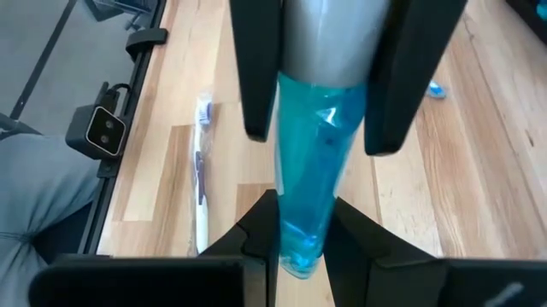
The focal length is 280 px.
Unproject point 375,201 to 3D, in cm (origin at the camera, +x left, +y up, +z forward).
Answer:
(-9.0, -4.2, 24.8)

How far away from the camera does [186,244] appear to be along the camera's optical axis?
26.1 cm

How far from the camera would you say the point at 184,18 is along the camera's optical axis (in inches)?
15.85

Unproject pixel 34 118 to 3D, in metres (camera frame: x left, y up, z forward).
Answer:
(1.316, 0.205, 1.501)

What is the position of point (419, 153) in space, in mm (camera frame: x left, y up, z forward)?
(-136, 2, 260)

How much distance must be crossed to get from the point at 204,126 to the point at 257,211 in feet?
0.805

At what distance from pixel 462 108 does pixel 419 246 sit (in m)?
0.145

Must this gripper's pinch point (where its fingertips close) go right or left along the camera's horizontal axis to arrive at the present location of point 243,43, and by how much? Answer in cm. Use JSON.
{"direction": "left", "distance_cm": 1.6}

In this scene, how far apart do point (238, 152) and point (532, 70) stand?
0.308m

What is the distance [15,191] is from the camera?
1.908 feet

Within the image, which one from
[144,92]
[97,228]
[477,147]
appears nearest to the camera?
[477,147]

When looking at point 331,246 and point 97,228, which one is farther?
point 97,228

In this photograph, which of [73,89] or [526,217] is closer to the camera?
[526,217]

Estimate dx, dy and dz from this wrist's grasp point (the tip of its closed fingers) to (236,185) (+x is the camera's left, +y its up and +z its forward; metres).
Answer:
(0.049, -0.012, 0.169)

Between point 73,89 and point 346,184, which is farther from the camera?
point 73,89

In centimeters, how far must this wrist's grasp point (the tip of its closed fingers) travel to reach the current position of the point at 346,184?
16.1

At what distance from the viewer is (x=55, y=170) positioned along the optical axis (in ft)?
1.994

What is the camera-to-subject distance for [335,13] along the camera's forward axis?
47 mm

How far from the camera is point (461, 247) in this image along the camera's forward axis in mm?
221

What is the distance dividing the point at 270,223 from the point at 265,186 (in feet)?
0.645

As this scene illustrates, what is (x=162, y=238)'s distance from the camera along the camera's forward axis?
268 millimetres

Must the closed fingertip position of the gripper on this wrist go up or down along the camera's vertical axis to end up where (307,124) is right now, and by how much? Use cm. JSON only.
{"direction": "up", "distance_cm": 2.5}

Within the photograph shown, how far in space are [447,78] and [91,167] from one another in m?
0.698

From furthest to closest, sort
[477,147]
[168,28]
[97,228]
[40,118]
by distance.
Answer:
1. [40,118]
2. [168,28]
3. [97,228]
4. [477,147]

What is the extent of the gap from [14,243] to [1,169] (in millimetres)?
160

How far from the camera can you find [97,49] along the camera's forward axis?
1.667 m

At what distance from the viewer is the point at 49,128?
1449 millimetres
